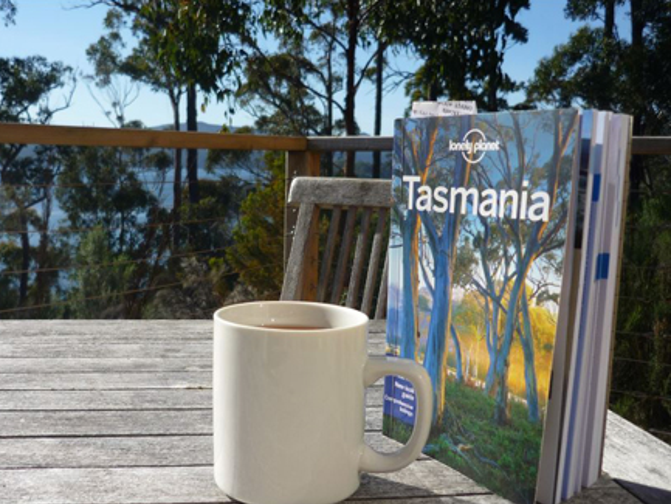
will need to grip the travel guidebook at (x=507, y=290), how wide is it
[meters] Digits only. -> 0.113
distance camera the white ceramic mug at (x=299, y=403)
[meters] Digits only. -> 0.536
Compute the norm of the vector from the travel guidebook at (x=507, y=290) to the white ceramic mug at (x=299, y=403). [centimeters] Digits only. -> 11.8
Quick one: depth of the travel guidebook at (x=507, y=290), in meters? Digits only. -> 0.552
